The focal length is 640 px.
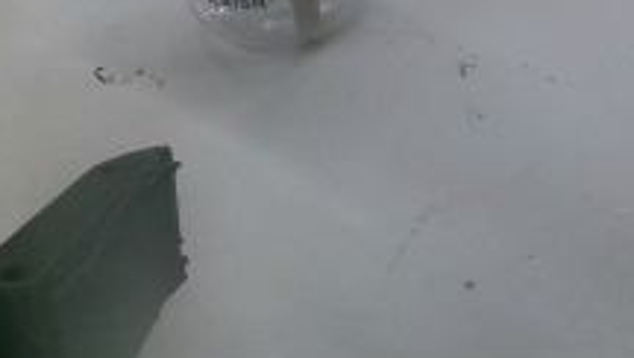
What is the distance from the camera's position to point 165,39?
0.250m

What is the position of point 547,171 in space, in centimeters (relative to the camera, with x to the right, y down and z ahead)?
(6.7, -0.2, 17.9)

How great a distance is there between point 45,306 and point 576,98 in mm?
176

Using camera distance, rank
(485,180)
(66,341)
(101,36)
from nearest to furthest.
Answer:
(66,341) < (485,180) < (101,36)

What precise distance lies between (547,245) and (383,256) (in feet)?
0.141

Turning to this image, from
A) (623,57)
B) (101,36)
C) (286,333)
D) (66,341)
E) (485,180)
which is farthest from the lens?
(101,36)

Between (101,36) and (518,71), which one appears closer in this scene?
(518,71)

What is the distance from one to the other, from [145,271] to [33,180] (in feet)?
0.437

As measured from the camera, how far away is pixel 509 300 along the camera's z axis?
153 mm

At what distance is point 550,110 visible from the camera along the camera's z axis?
19.7 centimetres

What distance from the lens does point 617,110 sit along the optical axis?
0.192 metres

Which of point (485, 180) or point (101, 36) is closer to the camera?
point (485, 180)

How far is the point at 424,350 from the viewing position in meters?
0.148

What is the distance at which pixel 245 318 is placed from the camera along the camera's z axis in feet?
0.528

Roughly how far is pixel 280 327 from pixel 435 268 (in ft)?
0.136

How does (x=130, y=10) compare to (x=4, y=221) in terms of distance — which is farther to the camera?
(x=130, y=10)

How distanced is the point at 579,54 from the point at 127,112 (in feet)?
0.516

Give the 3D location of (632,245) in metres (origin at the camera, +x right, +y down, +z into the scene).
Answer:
(0.081, 0.017, 0.159)

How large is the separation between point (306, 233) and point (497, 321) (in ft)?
0.182

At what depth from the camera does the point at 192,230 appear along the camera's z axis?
18.3cm

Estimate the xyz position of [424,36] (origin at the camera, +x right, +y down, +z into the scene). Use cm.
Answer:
(4.0, -5.3, 23.1)

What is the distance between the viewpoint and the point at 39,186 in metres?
0.203

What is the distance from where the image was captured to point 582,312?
149 millimetres
